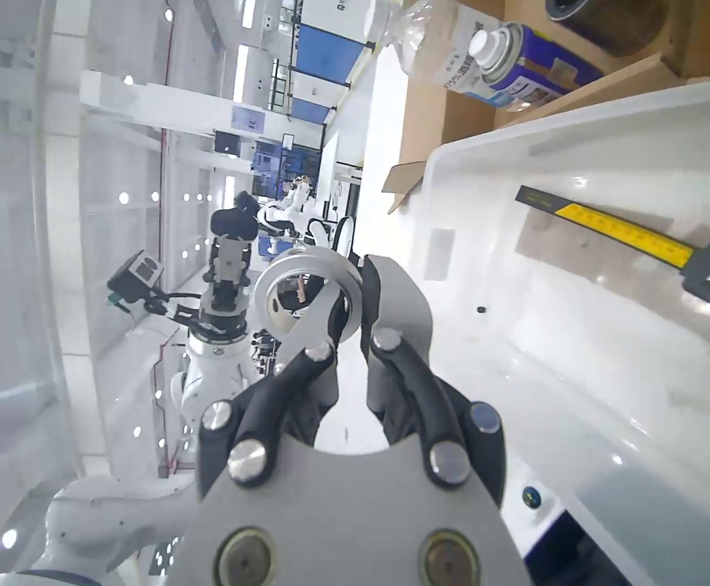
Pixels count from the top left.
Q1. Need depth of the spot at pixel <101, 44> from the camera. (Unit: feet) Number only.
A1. 8.7

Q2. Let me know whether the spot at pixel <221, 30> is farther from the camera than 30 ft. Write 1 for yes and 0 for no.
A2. 0

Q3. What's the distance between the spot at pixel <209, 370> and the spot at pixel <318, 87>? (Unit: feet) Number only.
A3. 21.4

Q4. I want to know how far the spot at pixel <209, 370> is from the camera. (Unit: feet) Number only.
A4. 1.2

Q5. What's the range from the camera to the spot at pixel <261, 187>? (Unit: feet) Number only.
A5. 19.9

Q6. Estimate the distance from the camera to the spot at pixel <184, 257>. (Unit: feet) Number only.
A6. 18.2

